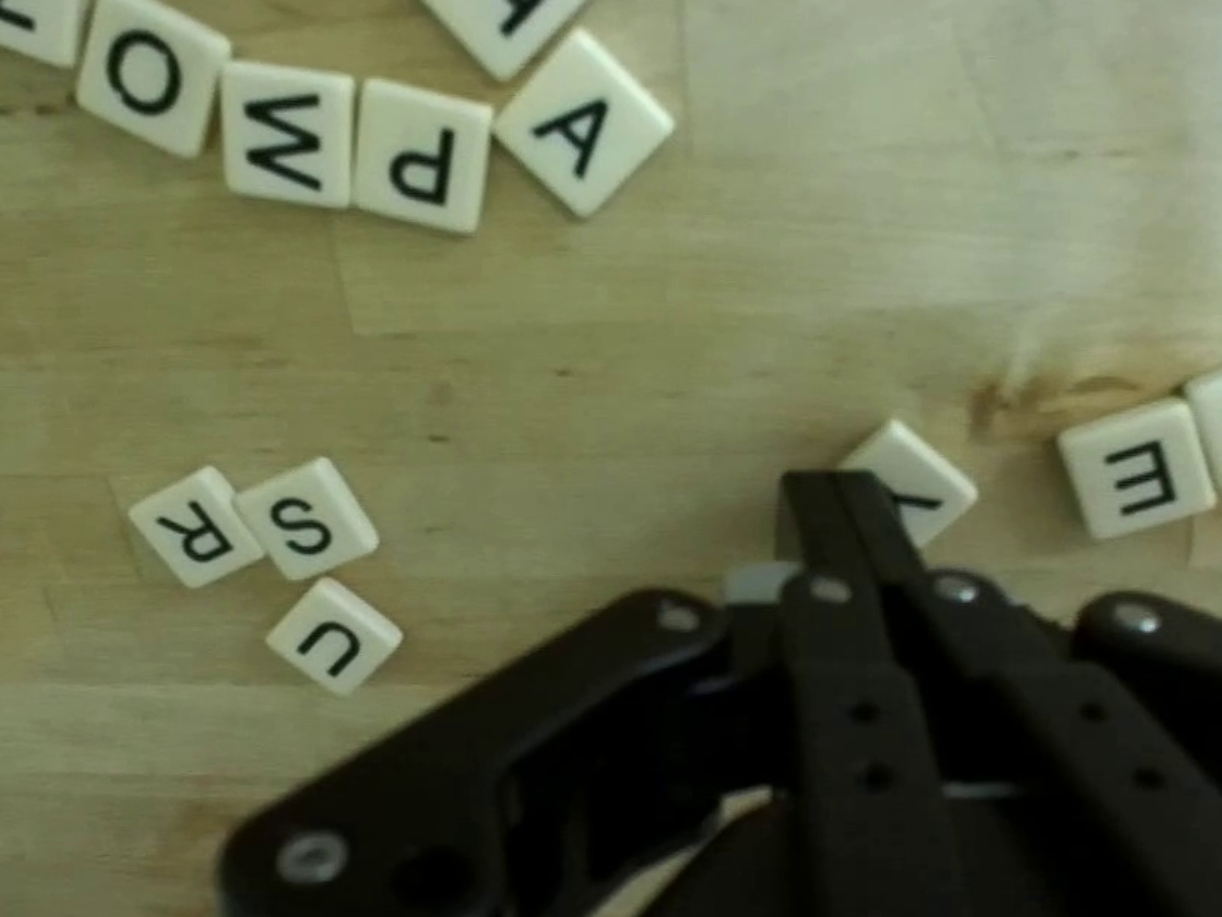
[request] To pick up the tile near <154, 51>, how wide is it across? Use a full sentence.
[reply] Width-wise, the tile near <154, 51> comes in at 0.019 m.
